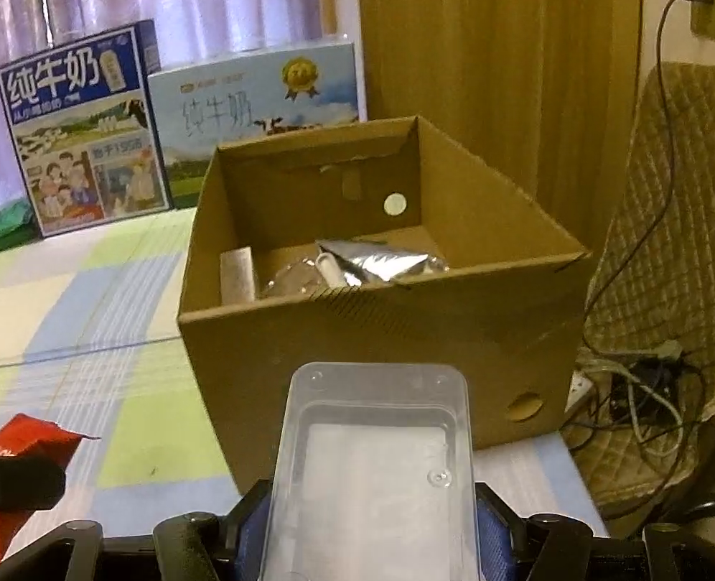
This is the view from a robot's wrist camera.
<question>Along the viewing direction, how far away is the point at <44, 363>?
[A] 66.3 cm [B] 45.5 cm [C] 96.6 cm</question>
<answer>B</answer>
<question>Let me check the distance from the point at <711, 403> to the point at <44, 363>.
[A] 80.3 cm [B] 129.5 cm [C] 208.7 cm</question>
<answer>A</answer>
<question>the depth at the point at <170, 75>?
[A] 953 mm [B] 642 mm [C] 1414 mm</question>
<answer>B</answer>
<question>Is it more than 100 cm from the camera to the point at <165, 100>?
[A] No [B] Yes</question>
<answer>A</answer>
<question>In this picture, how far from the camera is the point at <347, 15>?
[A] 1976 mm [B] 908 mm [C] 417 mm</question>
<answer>B</answer>
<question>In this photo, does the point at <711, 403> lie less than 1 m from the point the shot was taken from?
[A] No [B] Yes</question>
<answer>B</answer>
